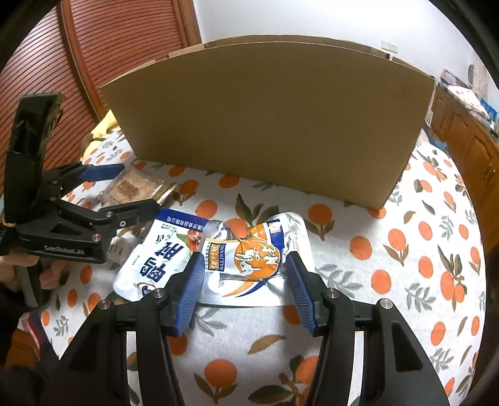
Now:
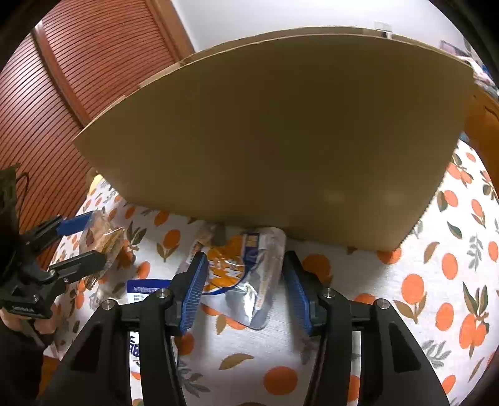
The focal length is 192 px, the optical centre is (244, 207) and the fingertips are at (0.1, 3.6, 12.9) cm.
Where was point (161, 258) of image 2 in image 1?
[177, 202]
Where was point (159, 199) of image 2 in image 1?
[177, 155]
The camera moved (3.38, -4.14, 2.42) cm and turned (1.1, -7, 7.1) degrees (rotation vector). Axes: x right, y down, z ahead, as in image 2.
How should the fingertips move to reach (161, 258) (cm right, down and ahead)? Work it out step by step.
Match in image 1: (177, 202)
Lens distortion: too large to triangulate
Depth ≈ 16.3 cm
Right of the camera ≈ -7.8 cm
Down from the camera ≈ 4.8 cm
Offset = (right, down, depth) - fingertips = (-7.8, 4.8, 16.3) - (0.1, 3.6, 12.9) = (-7.9, 1.2, 3.4) cm
Between the fingers? no
